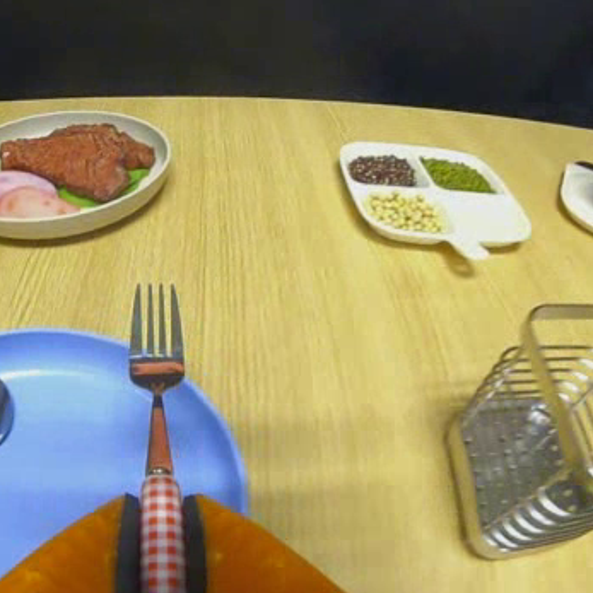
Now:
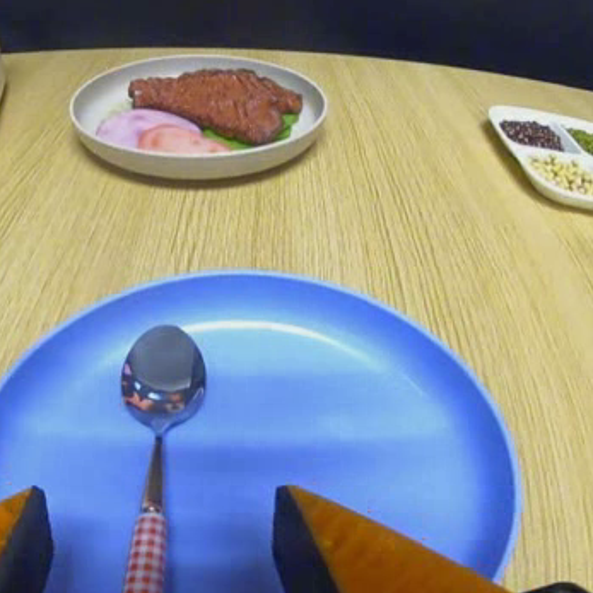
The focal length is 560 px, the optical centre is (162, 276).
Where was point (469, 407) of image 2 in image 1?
[218, 450]
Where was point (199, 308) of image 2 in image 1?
[13, 359]
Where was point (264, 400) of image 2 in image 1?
[57, 436]
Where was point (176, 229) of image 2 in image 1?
[18, 285]
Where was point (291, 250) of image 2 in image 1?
[111, 302]
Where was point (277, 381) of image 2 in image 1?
[70, 421]
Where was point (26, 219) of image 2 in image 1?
out of view
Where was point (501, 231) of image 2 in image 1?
[321, 274]
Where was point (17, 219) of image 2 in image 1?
out of view
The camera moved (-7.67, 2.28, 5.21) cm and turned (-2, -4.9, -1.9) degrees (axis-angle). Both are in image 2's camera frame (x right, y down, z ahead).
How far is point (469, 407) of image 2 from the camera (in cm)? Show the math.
In image 1: (218, 450)
Lens distortion: too large to triangulate
Estimated depth ≈ 19.3 cm
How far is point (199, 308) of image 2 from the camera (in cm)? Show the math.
In image 1: (13, 359)
Lens distortion: too large to triangulate
Estimated depth ≈ 25.6 cm
